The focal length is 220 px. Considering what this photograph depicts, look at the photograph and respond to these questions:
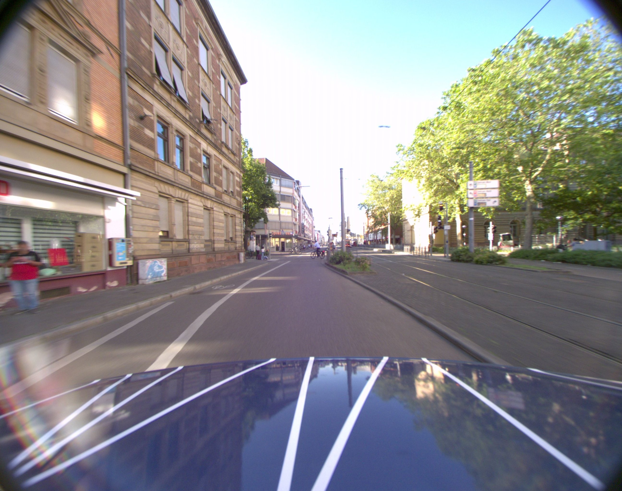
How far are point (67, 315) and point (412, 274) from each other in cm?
1136

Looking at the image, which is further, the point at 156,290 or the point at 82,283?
the point at 156,290

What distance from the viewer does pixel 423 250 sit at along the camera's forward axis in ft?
67.9

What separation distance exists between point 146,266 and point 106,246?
4.82 feet

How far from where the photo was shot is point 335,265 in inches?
520

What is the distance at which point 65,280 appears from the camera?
644 centimetres

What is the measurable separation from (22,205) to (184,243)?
6629 mm

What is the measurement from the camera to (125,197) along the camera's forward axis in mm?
7590

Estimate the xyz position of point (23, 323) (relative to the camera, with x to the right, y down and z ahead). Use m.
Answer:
(-6.50, 1.69, 4.92)

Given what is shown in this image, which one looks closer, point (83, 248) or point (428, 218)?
point (83, 248)

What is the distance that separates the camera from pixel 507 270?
33.7ft

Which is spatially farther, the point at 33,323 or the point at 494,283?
the point at 494,283

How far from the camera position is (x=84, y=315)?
5488mm

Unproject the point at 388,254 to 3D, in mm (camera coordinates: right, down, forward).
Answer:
(8181, 701, 23377)

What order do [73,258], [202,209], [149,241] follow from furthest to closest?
[202,209]
[149,241]
[73,258]

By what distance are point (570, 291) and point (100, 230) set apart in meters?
14.8

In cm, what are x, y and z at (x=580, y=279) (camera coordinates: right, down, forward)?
(948, 112, 772)

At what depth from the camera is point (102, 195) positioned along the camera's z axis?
6757mm

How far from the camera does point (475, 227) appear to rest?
35.5 metres

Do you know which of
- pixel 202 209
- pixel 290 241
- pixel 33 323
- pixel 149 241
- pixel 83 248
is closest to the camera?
pixel 33 323

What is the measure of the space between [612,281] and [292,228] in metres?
44.1

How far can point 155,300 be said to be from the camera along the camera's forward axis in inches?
275

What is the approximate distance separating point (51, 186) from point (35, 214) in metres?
1.28
